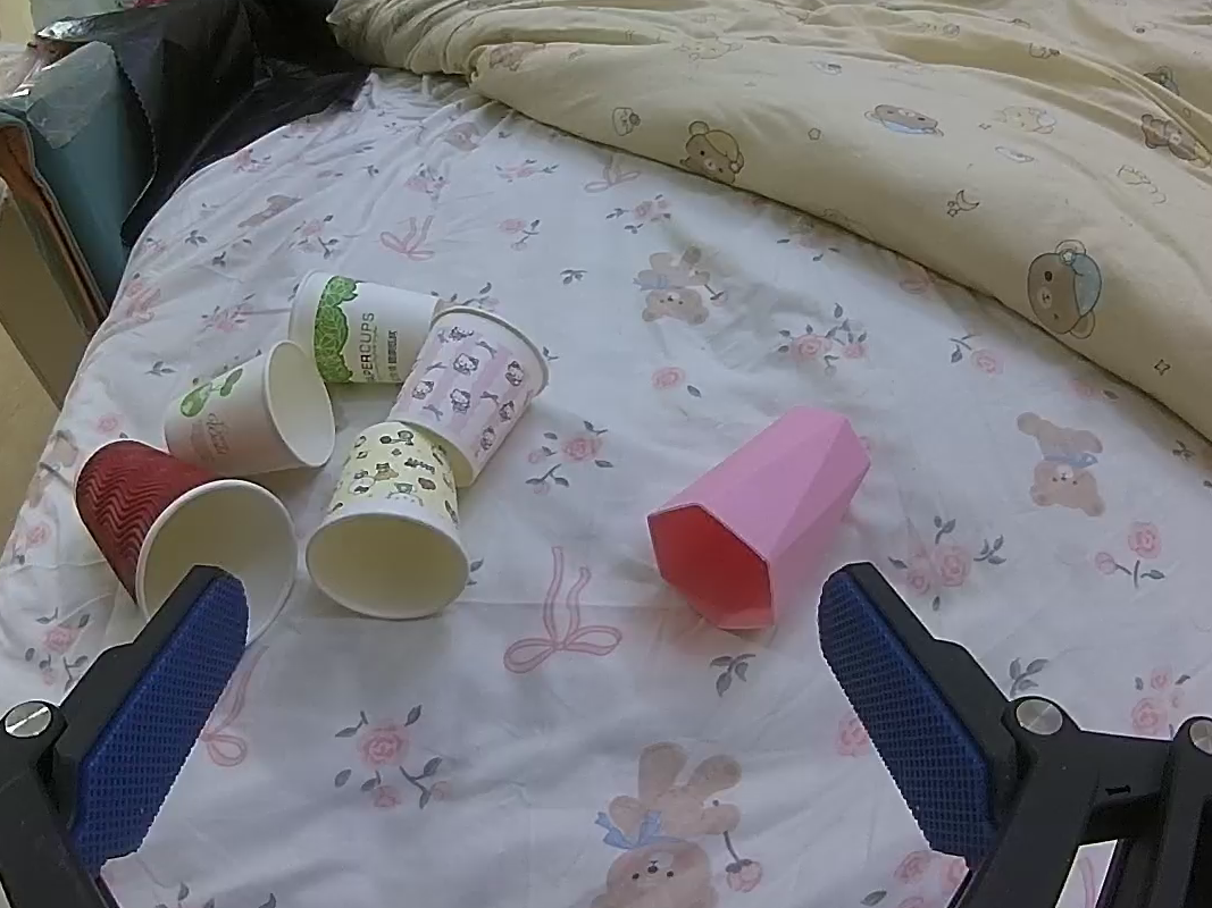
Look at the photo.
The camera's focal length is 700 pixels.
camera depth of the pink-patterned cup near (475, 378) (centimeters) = 33.9
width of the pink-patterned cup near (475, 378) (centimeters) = 6.0
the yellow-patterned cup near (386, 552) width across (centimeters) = 6.2
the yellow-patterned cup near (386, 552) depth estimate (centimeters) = 28.4
